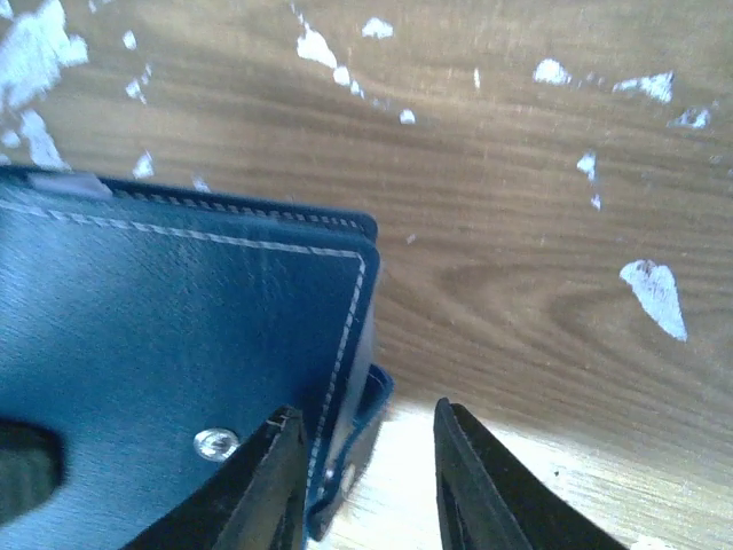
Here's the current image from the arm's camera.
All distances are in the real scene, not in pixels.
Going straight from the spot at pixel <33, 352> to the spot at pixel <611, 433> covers 13.4 cm.
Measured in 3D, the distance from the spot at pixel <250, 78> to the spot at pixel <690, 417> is 15.6 cm.
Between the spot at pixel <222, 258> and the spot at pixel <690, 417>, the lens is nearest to the spot at pixel <222, 258>.
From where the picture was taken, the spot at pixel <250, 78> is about 13.8 cm away.
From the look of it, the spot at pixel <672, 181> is 11.0 cm from the camera.
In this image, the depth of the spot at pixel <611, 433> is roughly 11.8 cm.
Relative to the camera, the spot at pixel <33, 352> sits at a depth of 8.1 cm.
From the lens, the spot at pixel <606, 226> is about 11.5 cm away.
